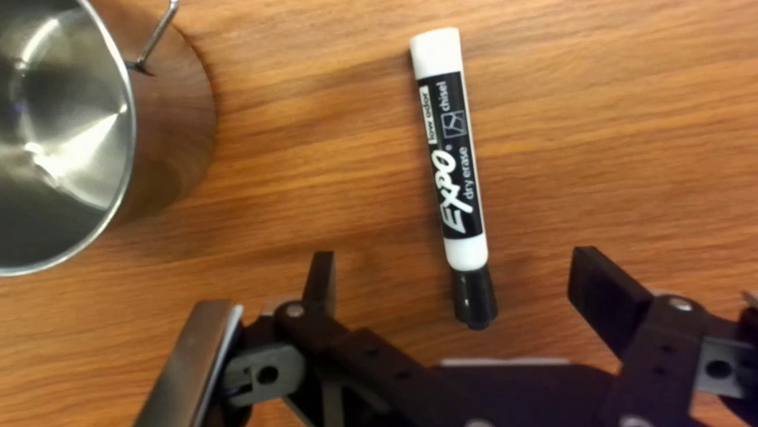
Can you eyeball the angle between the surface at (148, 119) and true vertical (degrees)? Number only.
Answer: 7
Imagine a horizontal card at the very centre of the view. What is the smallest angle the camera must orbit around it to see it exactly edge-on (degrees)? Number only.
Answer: 77
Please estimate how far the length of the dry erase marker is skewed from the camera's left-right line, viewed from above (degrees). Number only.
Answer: 79
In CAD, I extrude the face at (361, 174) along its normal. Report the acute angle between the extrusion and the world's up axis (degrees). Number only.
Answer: 0
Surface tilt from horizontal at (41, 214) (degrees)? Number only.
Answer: 90
